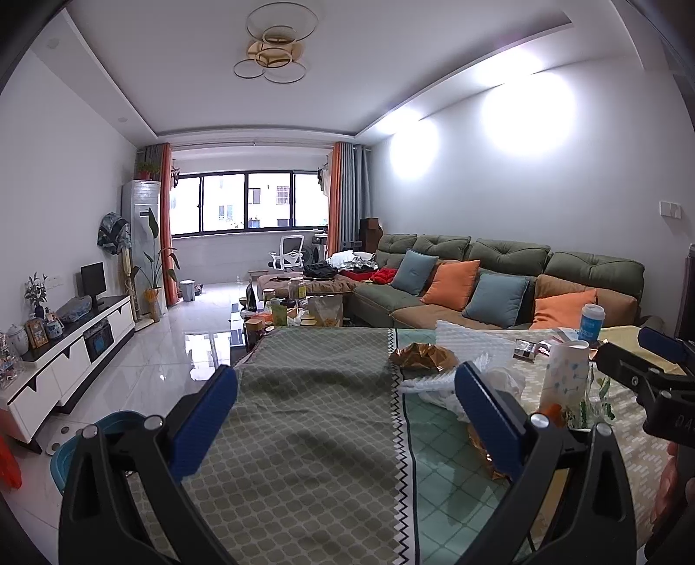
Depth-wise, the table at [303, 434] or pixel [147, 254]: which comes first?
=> table at [303, 434]
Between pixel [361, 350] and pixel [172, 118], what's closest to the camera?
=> pixel [361, 350]
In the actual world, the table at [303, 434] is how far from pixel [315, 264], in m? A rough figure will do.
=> 3.0
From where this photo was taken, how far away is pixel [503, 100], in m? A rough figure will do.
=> 1.6
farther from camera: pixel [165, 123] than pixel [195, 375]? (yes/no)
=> Yes.
